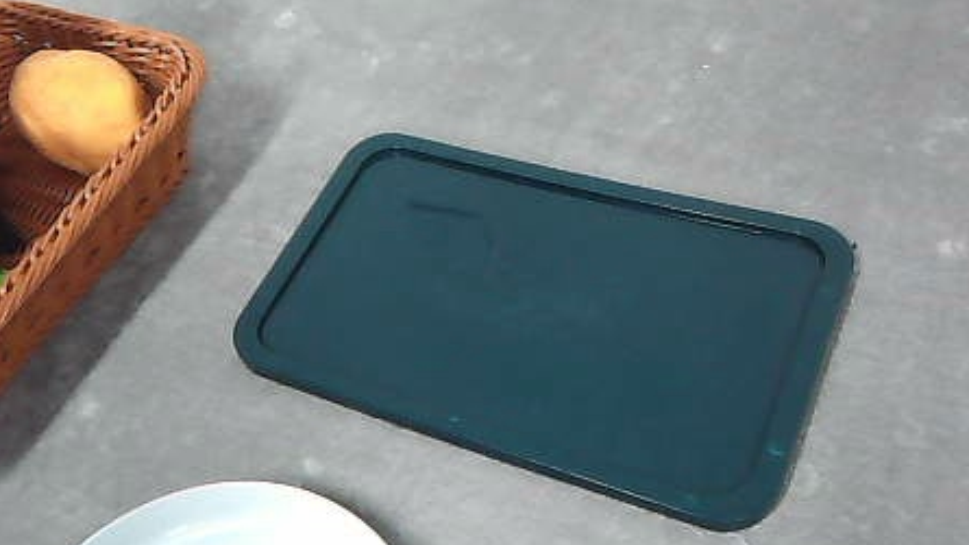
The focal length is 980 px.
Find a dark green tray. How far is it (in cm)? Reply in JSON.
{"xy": [615, 338], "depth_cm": 44.8}
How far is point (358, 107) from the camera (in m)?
0.570
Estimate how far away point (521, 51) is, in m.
0.573
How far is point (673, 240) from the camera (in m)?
0.473
